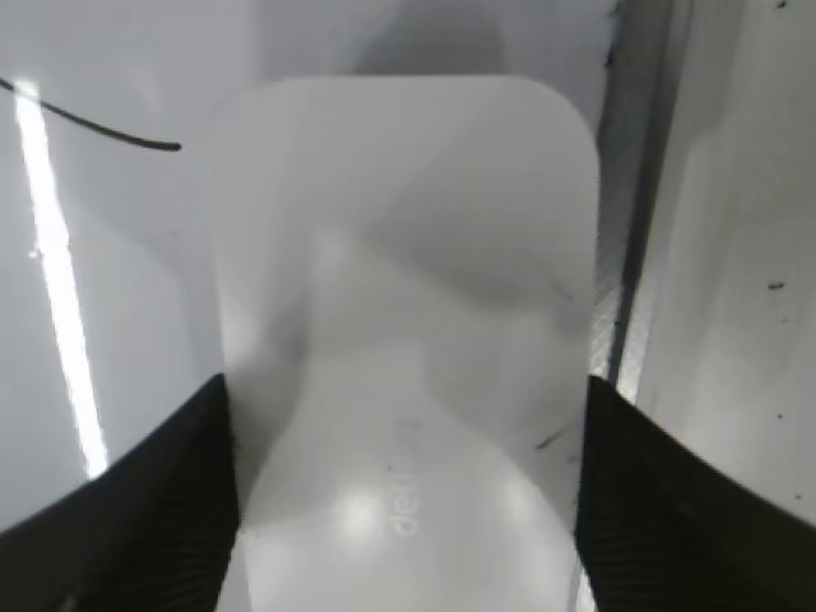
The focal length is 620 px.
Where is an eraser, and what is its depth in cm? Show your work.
Location: (408, 282)
Edge pixels: (223, 344), (588, 344)
Size in the image = 588 - 223 = 365 px
Physical size ≈ 6.0 cm
Distance = focal length × physical size / size in the image = 620 × 6.0 / 365 = 10.2 cm
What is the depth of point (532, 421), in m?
0.10
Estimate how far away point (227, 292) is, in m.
0.10
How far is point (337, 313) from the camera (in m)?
0.10
